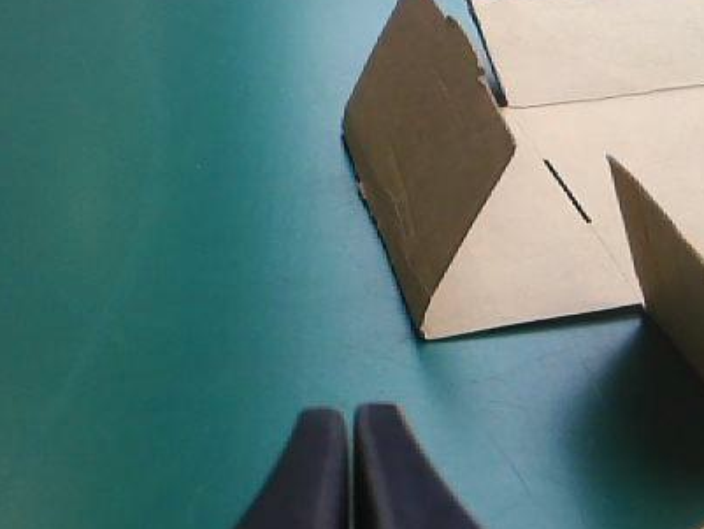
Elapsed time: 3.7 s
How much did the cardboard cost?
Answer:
The photo can't tell me that.
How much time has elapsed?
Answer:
3.7 s
If I'm looking through this camera, how far away is point (x=553, y=420)? [centimeters] Roughly is fine. Tell me briefly.
Answer:
35cm from the camera.
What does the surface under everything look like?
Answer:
A smooth, dark teal-green surface
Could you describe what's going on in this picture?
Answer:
A piece of brown cardboard with creases, slots and folded-up flaps lies on a smooth teal surface, towards the upper right. Two dark gripper fingers reach in from the bottom edge, close together. The left side of the view is mostly empty.
